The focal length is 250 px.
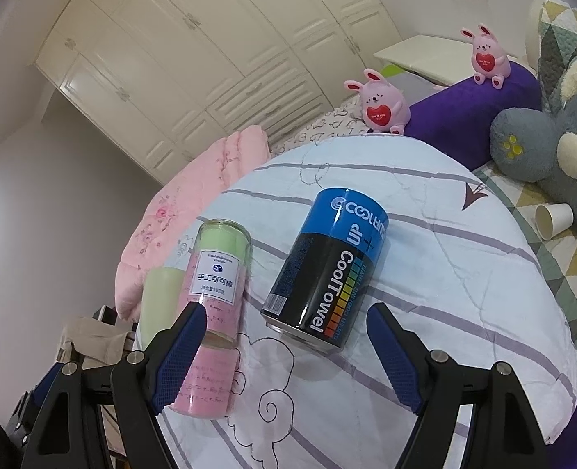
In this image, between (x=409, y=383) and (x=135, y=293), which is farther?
(x=135, y=293)

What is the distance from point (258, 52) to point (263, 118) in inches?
21.10

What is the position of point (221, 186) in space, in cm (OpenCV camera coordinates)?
(-28.5, -20.3, 104.1)

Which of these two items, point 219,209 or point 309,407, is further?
point 219,209

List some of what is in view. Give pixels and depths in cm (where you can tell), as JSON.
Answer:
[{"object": "purple bolster", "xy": [474, 103], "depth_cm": 41.2}, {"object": "grey plush toy", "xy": [556, 140]}, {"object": "paper cup", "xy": [553, 220]}]

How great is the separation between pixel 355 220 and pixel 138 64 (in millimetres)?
2092

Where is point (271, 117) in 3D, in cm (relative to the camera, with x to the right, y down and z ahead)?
(-12.7, -90.6, 180.9)

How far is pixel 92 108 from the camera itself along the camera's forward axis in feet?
4.825

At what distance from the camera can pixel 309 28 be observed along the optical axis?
4.368ft

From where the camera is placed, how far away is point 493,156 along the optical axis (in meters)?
0.451

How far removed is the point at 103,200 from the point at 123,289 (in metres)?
2.170

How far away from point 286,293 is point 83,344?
931 mm

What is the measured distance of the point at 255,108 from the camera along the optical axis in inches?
68.87

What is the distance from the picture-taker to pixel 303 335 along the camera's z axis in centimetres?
15.0

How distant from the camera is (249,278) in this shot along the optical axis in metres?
0.289

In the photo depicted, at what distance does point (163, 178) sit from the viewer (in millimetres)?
2091

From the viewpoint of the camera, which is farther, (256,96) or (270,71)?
(256,96)

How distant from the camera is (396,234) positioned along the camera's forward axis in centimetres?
20.3
